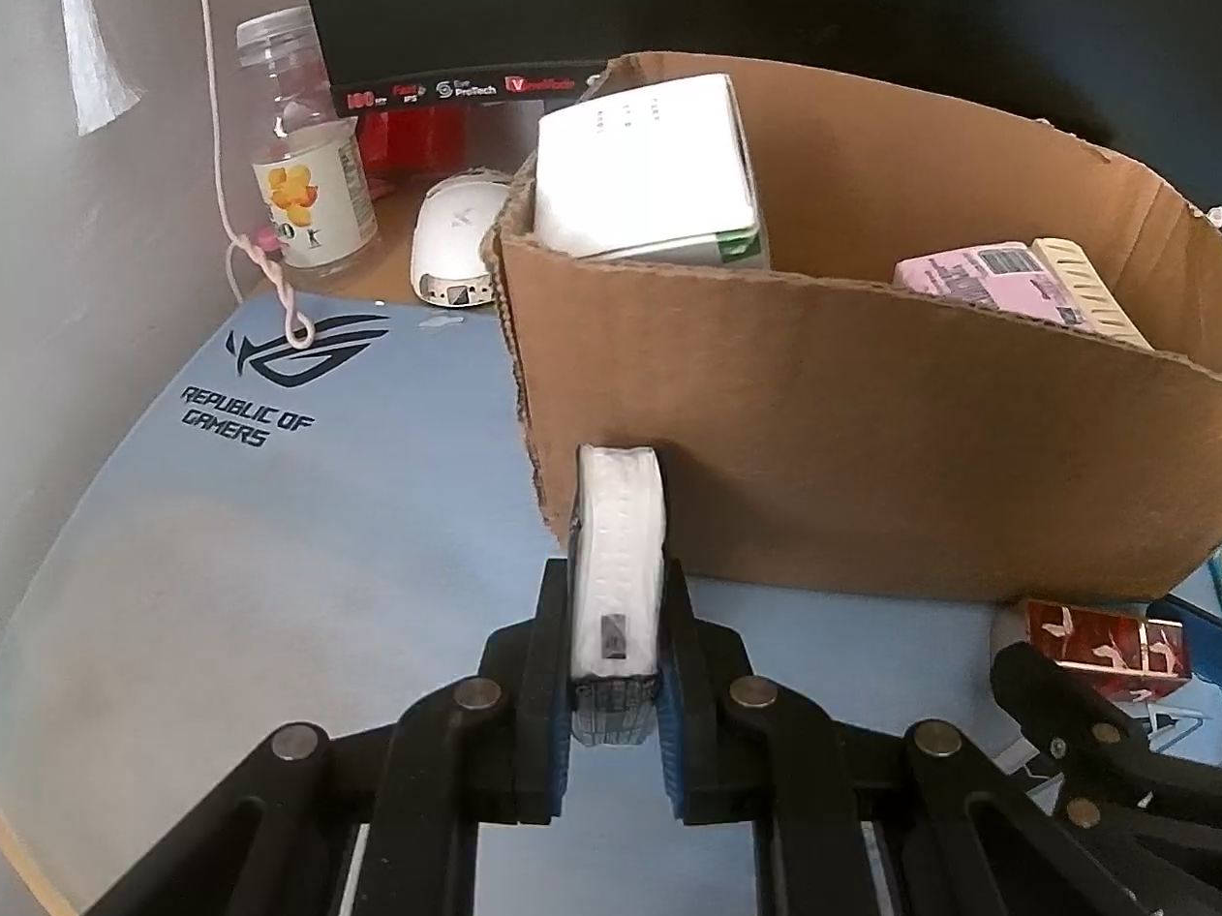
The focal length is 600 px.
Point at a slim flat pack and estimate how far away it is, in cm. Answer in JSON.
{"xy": [618, 557], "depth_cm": 10.0}
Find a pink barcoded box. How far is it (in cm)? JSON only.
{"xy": [998, 274], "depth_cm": 18.5}
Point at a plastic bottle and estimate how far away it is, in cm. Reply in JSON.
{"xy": [306, 178], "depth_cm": 23.9}
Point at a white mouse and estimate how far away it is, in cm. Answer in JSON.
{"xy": [451, 245], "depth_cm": 25.8}
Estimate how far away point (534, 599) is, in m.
0.166
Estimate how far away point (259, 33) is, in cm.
18.9
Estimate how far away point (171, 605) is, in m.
0.160
